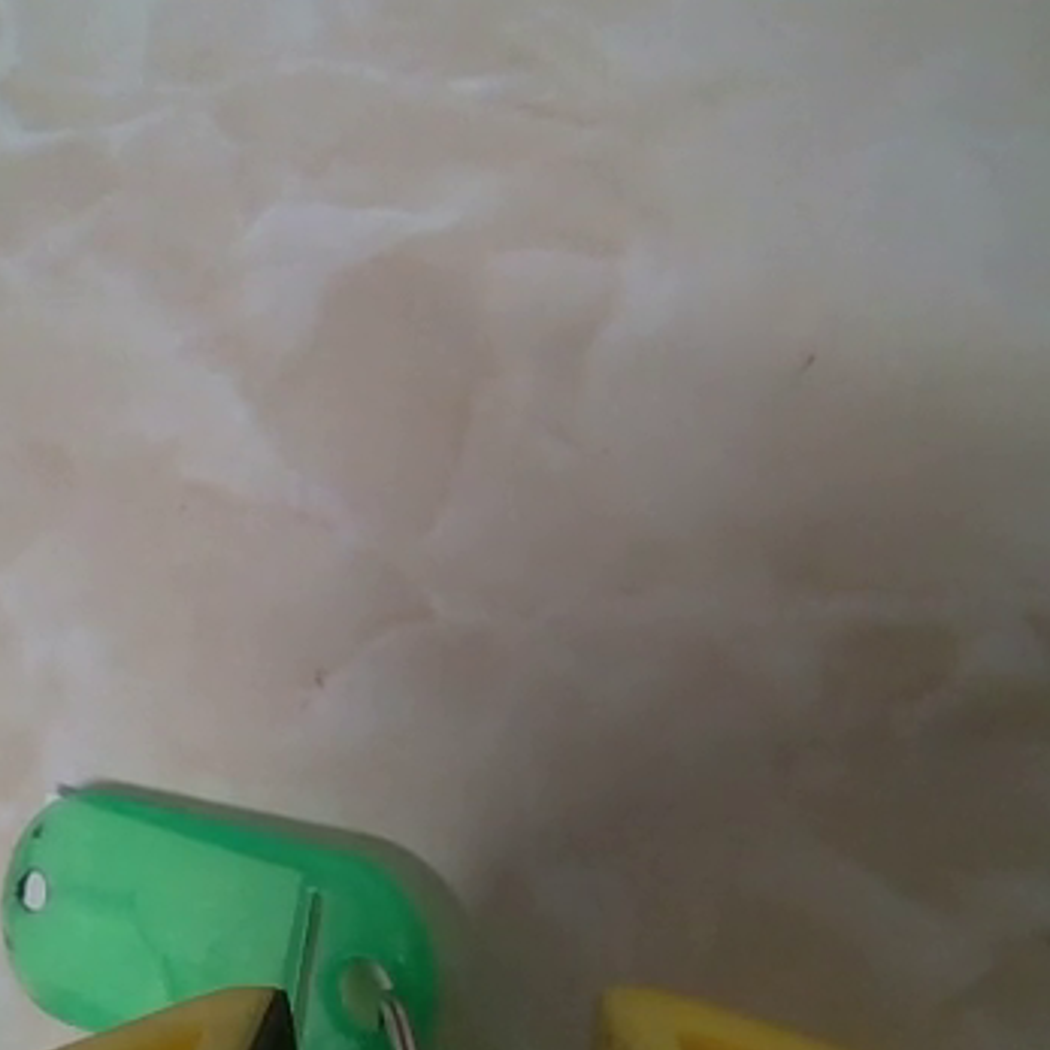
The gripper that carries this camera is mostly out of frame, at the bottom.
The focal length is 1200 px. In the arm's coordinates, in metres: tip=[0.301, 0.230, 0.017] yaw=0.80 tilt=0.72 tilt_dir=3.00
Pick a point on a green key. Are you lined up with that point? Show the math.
Green key: at (146, 900)
Where the gripper would land, going straight down: (476, 1027)
Error right in the picture ≈ -0.033 m
Error up in the picture ≈ 0.008 m
Picture right, in the arm's axes = (cos(yaw), sin(yaw)) = (cos(0.80), sin(0.80)) = (0.697, 0.717)
Picture up, in the arm's axes = (-sin(yaw), cos(yaw)) = (-0.717, 0.697)
Move = error right * picture right + error up * picture up = -0.033 * (0.697, 0.717) + 0.008 * (-0.717, 0.697) = (-0.029, -0.018) m
New position = tip + move = (0.301, 0.230) + (-0.029, -0.018) = (0.272, 0.212) m
Distance to move = sqrt((-0.029)^2 + (-0.018)^2) = 0.034 m
Lined up (within 0.02 m)? 0.034 >= 0.02, so no
